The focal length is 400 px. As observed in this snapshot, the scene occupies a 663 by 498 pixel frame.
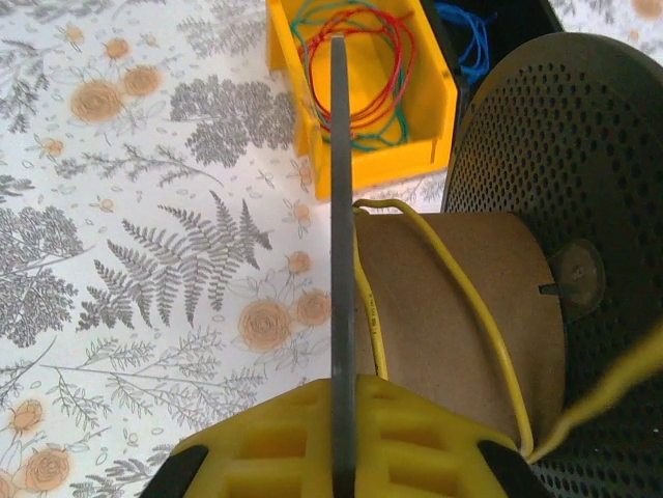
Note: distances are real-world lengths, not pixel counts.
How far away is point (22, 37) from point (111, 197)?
0.167 metres

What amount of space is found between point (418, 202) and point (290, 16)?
0.197m

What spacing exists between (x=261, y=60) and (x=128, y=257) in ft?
0.705

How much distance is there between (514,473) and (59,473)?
1.091 ft

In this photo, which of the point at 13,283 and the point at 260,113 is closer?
the point at 13,283

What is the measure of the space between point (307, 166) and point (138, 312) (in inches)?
7.20

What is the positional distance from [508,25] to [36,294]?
0.472 m

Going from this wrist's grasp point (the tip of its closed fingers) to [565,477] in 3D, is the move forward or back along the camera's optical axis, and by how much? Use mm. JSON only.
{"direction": "forward", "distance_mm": 23}

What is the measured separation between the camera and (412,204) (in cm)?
36.7

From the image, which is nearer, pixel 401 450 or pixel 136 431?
pixel 401 450

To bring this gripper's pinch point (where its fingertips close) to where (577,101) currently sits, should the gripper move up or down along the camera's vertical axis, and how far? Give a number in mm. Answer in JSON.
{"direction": "up", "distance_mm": 75}

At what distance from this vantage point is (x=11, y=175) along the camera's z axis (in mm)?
317

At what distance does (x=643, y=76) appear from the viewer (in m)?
0.091

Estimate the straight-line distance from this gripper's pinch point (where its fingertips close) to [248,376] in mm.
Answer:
236

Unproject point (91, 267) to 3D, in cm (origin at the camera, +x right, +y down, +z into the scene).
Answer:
(-18.9, 1.4, 31.1)

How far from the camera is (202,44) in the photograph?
0.372 meters

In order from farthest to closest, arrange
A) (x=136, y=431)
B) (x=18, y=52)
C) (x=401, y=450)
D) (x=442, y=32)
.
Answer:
(x=18, y=52) > (x=442, y=32) > (x=136, y=431) > (x=401, y=450)

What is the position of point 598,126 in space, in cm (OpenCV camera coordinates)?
(6.8, -3.2, 10.2)

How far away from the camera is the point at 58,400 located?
28.6 centimetres

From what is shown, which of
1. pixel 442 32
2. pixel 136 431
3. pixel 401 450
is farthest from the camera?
pixel 442 32

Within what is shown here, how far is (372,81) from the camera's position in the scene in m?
0.387

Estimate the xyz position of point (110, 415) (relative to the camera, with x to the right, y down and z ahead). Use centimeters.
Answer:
(-16.3, 12.0, 28.9)

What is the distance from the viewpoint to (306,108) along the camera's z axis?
0.284 m

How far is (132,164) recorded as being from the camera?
1.098 feet

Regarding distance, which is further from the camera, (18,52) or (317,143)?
(18,52)

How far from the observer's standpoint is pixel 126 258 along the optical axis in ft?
1.039

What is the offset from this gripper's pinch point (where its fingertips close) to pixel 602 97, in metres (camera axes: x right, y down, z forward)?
(0.066, -0.073, 0.008)
